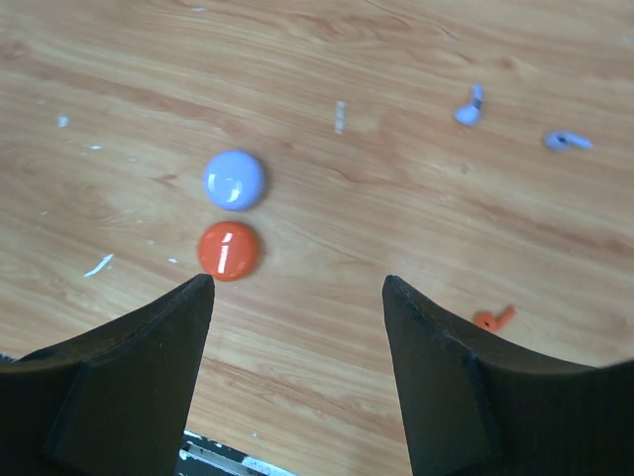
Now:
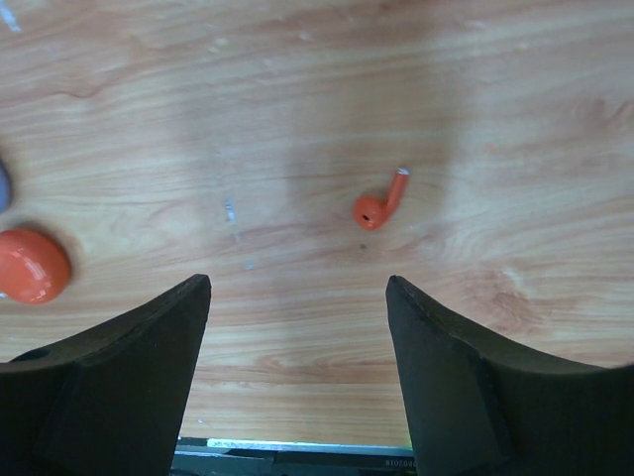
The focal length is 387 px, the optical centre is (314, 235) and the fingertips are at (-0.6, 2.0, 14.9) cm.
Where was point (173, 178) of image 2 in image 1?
[374, 249]
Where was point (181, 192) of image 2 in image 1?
[372, 258]
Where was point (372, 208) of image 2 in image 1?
[491, 321]
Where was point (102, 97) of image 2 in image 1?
[360, 186]
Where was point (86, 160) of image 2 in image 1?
[323, 211]
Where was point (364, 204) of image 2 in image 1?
[486, 316]
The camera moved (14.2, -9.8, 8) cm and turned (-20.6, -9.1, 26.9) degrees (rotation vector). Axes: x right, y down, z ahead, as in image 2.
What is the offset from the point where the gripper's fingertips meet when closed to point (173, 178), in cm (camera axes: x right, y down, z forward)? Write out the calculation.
In image 1: (374, 249)
Lens distortion: small
With the camera's turn undone = (374, 249) rotated by (20.6, 9.1, -26.9) degrees = (409, 60)
Shift in x = 409 - 173 = 236 px
Pixels from centre = 409 - 314 = 95 px
Depth = (focal length * move right - pixels from centre * move ahead) / shift = (387 * 14.2 - 95 * 8) / 236 = (5495.4 - 760) / 236 = 4735.4 / 236 = 20.1 cm
Right of the camera = (x - centre x) * depth / focal length = (173 - 314) * 20.1 / 387 = -7.3 cm
Down from the camera = (y - centre y) * depth / focal length = (178 - 235) * 20.1 / 387 = -3.0 cm
Offset = (right, down, depth) - fingertips = (-7.3, -3.0, 20.1) - (-0.6, 2.0, 14.9) = (-6.7, -5.0, 5.2) cm
Between the fingers? no
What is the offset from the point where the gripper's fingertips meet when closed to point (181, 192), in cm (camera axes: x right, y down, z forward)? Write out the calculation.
In image 1: (372, 258)
Lens distortion: small
With the camera's turn undone = (372, 258) rotated by (20.6, 9.1, -26.9) degrees = (411, 70)
Shift in x = 411 - 181 = 230 px
Pixels from centre = 411 - 314 = 97 px
Depth = (focal length * move right - pixels from centre * move ahead) / shift = (387 * 14.2 - 97 * 8) / 230 = (5495.4 - 776) / 230 = 4719.4 / 230 = 20.5 cm
Right of the camera = (x - centre x) * depth / focal length = (181 - 314) * 20.5 / 387 = -7.0 cm
Down from the camera = (y - centre y) * depth / focal length = (192 - 235) * 20.5 / 387 = -2.3 cm
Offset = (right, down, depth) - fingertips = (-7.0, -2.3, 20.5) - (-0.6, 2.0, 14.9) = (-6.4, -4.3, 5.6) cm
Between the fingers? no
